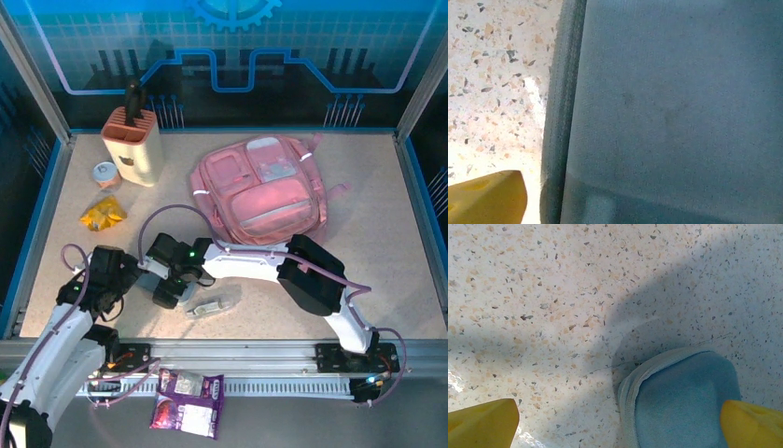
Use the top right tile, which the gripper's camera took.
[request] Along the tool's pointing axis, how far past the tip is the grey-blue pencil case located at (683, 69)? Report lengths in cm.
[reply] 0.7
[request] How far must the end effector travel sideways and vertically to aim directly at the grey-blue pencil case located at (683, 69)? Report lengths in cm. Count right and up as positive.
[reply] +0.5, +3.6
